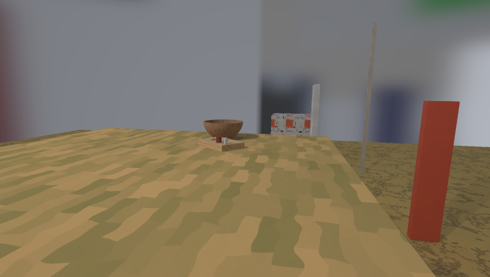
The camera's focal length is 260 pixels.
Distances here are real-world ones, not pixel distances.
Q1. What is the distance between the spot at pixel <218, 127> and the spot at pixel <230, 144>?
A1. about 9.6 cm

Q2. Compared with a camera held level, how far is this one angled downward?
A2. about 10 deg

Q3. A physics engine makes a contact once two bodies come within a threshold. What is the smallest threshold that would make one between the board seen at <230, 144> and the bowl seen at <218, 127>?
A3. about 1.3 cm

